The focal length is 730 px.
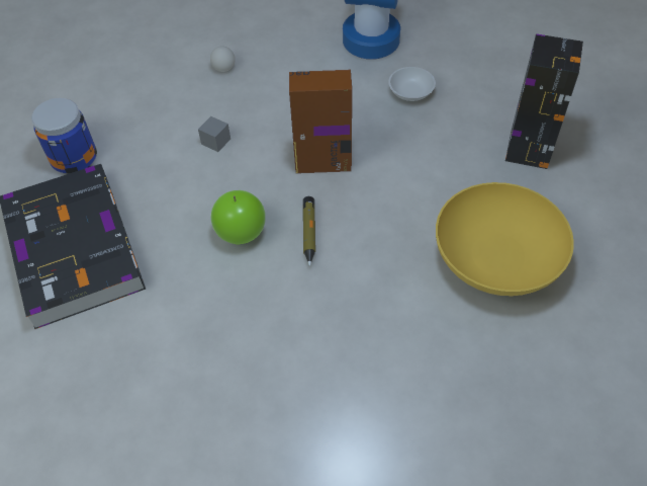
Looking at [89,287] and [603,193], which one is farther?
[603,193]

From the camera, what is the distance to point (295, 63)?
1277mm

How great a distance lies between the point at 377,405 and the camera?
2.945 ft

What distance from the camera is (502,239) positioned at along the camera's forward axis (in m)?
1.037

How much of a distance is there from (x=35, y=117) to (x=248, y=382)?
1.668 ft

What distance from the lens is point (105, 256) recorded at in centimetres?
99.9

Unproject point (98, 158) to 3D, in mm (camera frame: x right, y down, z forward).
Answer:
(-356, -134, 1154)

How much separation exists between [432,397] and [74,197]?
58.2 centimetres

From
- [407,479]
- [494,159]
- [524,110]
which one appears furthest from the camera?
[494,159]

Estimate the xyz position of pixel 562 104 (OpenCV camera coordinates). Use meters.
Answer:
(0.332, -0.192, 1.013)

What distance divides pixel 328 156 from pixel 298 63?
26.4cm

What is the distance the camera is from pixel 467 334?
0.953 meters

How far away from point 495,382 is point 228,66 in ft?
2.273

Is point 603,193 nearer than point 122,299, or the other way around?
point 122,299

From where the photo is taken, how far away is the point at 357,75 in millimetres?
1255

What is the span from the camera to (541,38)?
3.302 feet

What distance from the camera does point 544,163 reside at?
1109mm

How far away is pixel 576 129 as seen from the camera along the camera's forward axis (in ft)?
3.829

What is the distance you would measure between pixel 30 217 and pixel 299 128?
0.405m

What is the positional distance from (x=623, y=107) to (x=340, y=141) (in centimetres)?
48.7

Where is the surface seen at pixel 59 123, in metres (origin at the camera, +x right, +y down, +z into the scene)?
(-0.385, -0.175, 1.064)

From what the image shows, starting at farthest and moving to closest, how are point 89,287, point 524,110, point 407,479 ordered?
1. point 524,110
2. point 89,287
3. point 407,479
